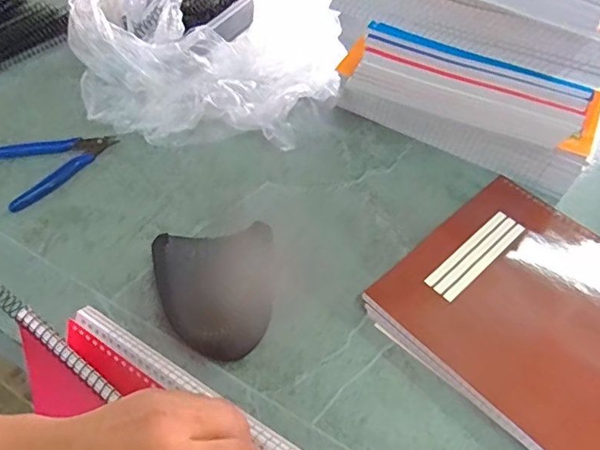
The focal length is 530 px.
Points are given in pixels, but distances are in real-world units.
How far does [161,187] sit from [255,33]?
213 millimetres

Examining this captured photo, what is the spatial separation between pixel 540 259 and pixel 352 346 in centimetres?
17.9

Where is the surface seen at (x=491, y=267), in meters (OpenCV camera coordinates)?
(0.159, 0.035, 0.456)

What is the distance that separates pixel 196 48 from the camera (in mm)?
554

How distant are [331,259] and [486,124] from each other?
0.657 feet

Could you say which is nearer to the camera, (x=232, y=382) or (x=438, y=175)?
(x=232, y=382)

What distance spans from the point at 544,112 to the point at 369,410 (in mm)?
302

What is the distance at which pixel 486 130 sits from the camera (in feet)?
1.71

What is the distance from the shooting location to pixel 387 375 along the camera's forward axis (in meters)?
0.41

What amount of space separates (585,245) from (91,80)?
52.9cm

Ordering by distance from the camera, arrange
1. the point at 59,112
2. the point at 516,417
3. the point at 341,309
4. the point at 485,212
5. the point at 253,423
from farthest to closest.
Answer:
the point at 59,112 → the point at 485,212 → the point at 341,309 → the point at 516,417 → the point at 253,423

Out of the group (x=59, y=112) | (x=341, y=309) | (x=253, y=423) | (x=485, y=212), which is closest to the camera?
(x=253, y=423)

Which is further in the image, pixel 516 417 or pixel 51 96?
pixel 51 96

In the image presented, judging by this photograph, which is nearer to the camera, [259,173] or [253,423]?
[253,423]

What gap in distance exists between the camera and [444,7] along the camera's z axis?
1.572 feet

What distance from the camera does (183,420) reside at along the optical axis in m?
0.26

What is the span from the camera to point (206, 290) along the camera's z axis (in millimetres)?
418

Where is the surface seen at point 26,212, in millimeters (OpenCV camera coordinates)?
(-256, -11, 485)

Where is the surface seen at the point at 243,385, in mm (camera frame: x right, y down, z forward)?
(-42, 118, 398)

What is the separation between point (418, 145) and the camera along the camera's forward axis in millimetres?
567

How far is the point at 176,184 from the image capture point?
517mm

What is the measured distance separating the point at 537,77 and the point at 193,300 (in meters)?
0.35

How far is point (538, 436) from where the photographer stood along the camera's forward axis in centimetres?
38.1
